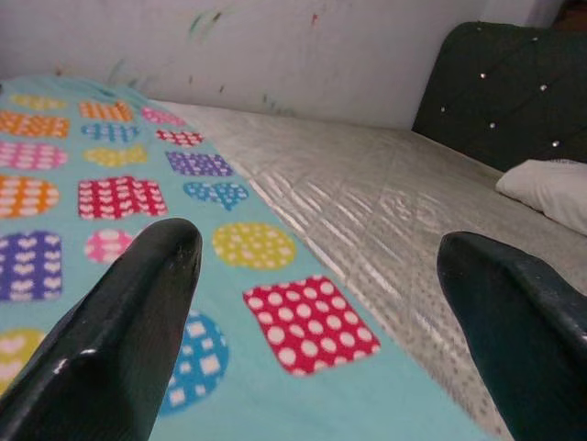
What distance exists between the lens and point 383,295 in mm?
545

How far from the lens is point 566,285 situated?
0.069m

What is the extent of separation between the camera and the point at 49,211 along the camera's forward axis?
535 millimetres

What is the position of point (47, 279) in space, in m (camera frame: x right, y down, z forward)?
(-0.280, 0.069, 0.416)

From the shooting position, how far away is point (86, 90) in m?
1.089

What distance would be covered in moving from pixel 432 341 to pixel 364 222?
32.2 cm

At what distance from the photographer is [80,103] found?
98.6cm

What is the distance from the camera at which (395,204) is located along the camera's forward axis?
2.932 feet

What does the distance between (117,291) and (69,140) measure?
854 mm

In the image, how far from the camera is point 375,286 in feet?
1.845

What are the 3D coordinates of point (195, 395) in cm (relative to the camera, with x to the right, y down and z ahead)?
(-9.0, 15.8, 33.2)

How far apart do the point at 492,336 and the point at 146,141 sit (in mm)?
910

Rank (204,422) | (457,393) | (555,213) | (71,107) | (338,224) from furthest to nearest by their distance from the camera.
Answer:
(555,213) > (71,107) > (338,224) > (457,393) > (204,422)

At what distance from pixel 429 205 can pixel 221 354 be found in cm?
72.2

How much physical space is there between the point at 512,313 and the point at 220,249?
0.506m

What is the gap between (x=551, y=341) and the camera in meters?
0.061

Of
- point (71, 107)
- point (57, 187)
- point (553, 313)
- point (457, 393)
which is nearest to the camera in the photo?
point (553, 313)

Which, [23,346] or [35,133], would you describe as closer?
[23,346]

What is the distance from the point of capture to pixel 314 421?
0.334 m

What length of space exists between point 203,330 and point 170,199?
12.40 inches

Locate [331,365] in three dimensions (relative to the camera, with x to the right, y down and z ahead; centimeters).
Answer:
(3.8, 15.8, 40.0)

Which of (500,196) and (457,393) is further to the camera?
(500,196)

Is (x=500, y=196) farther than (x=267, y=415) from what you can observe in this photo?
Yes
